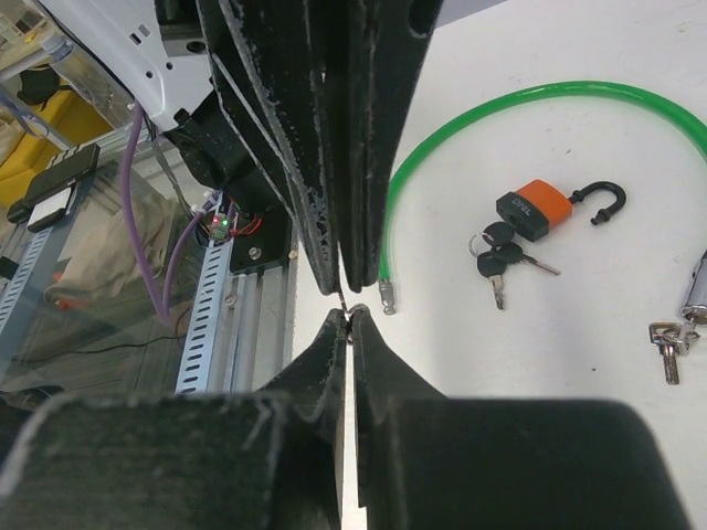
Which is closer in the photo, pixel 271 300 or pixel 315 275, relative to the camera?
pixel 315 275

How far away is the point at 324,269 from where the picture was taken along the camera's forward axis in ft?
0.423

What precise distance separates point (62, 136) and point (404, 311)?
8.244ft

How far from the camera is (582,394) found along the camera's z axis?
10.94 inches

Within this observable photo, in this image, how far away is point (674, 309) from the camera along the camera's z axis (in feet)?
0.930

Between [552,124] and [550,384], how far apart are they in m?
0.255

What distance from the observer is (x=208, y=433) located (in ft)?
0.106

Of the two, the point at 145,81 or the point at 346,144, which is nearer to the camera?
the point at 346,144

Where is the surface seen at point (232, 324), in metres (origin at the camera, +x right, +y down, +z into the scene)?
(-0.122, 0.056, 0.429)

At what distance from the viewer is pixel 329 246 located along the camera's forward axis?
0.124 metres

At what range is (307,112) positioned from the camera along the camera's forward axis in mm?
101

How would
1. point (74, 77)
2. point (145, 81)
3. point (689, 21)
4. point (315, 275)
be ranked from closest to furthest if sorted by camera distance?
point (315, 275) < point (145, 81) < point (689, 21) < point (74, 77)

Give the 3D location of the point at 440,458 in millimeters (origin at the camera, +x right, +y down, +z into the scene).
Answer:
(6, 14, 31)

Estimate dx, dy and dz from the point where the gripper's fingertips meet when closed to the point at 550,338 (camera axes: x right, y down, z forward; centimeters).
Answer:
(14.1, 3.3, 15.5)

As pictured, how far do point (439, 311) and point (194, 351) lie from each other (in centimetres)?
24.8

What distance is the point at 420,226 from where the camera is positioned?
403 mm

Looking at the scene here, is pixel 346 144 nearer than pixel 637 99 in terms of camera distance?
Yes

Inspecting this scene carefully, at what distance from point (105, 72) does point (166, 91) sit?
4.8 centimetres

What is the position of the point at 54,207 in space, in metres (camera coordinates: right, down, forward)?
(-0.498, -0.101, 0.706)

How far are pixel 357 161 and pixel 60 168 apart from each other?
85.4cm

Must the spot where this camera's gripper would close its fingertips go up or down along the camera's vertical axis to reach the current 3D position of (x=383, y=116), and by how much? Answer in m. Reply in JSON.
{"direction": "up", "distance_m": 0.055}

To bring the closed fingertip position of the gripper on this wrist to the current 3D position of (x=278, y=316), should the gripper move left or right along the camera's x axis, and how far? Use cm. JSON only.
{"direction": "left", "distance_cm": 7.1}

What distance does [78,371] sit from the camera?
0.584 m

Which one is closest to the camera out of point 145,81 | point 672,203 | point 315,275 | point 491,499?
point 491,499

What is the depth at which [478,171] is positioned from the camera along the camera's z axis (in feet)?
1.354

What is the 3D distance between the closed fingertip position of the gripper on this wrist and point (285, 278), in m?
0.295

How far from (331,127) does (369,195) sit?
0.021 m
